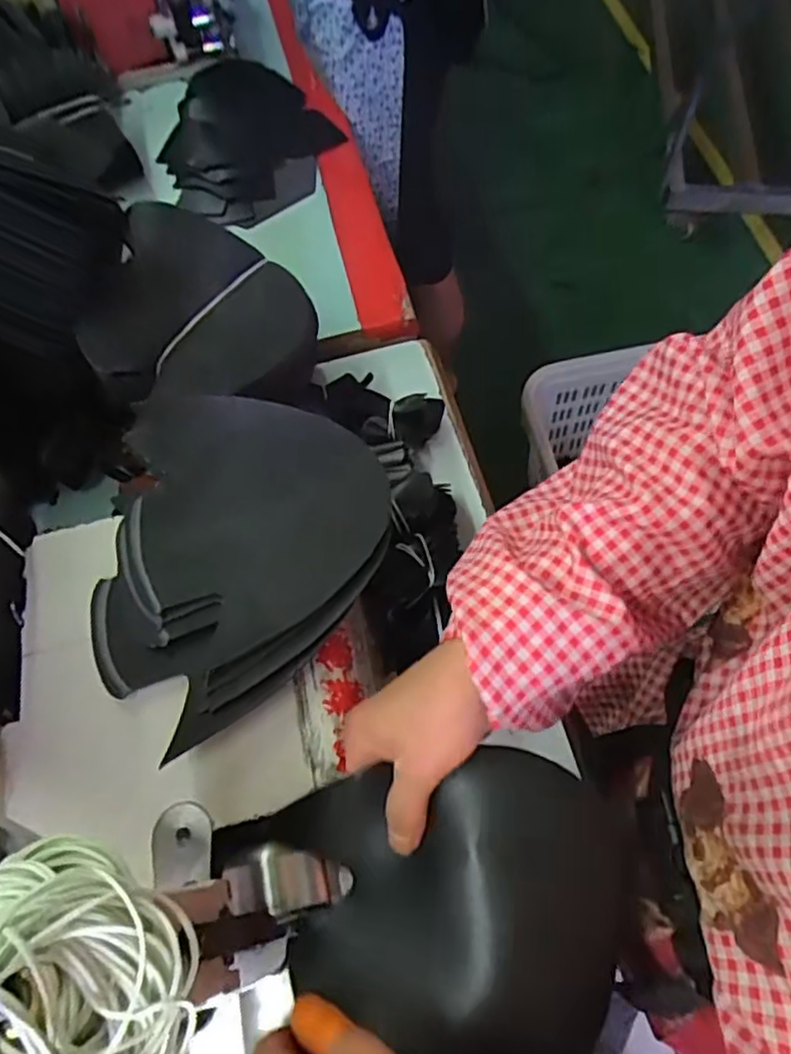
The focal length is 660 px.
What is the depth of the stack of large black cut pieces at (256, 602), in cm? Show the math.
Endpoints: (171, 397), (171, 762)
Actual span ≈ 23.8 cm
Span in the image = 762 - 397 = 365 px
Depth = focal length · actual span / span in the image = 660 · 23.8 / 365 = 43.0 cm
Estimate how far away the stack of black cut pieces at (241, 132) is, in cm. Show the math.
Endpoints: (178, 103), (312, 193)
Actual span ≈ 20.6 cm
Span in the image = √((312 - 178)² + (193 - 103)²) = 161 px
Depth = focal length · actual span / span in the image = 660 · 20.6 / 161 = 84.4 cm
